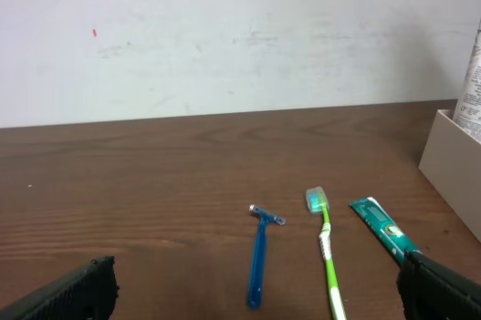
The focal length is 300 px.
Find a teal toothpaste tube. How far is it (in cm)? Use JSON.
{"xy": [396, 242], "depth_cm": 29.7}
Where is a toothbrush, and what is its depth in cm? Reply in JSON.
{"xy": [317, 201], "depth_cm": 35.9}
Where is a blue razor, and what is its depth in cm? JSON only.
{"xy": [268, 218], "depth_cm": 34.9}
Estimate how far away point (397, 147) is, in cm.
48.6
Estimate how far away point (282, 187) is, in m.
0.40
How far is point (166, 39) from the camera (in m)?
0.52
